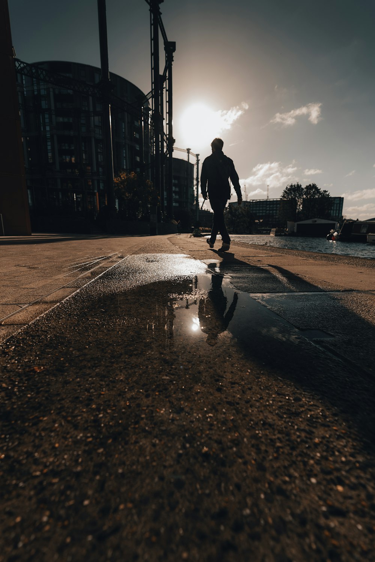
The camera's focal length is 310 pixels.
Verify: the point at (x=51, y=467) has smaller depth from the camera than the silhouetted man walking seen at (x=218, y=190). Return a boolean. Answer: true
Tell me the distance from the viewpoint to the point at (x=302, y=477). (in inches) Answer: 87.5 in
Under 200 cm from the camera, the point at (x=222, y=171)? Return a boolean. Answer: false
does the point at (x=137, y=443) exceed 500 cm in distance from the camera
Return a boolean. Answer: false
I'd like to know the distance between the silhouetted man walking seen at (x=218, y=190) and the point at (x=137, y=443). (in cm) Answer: 385.5 cm
